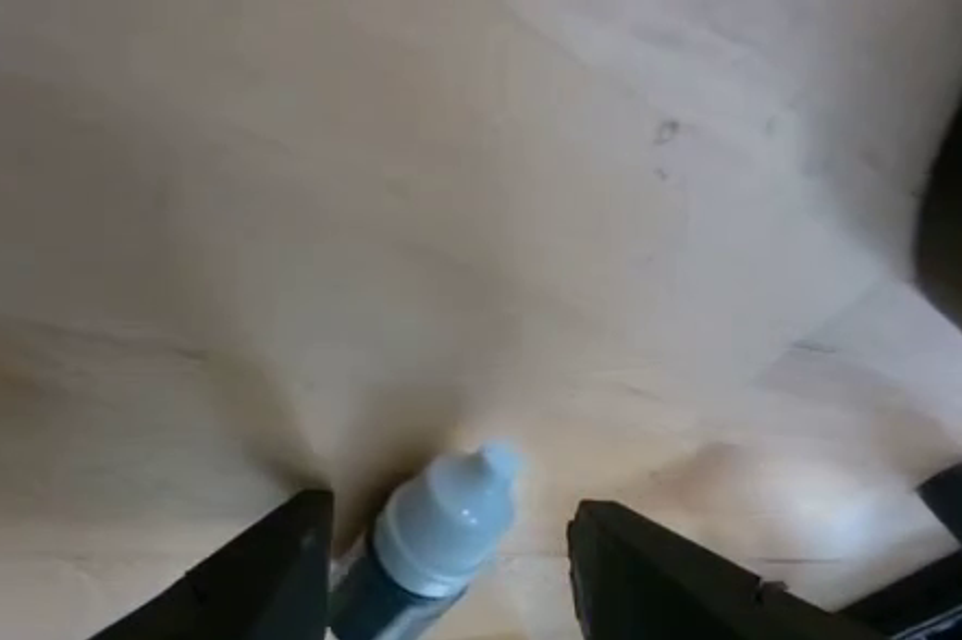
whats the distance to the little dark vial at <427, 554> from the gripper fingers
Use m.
0.009
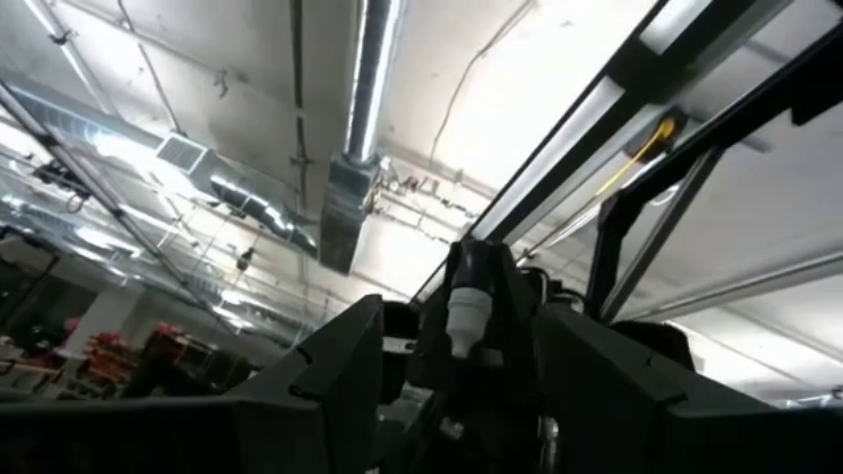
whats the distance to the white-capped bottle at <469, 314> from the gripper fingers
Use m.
0.054
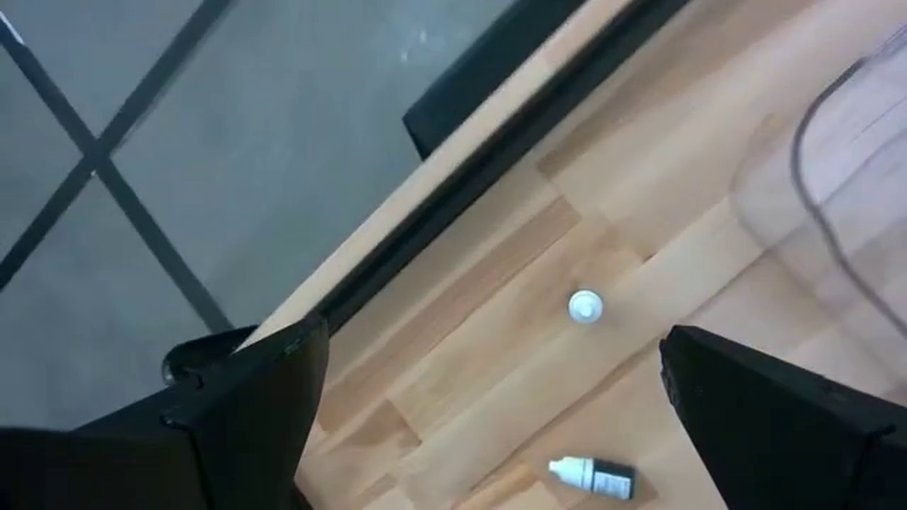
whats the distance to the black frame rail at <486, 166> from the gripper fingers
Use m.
0.177
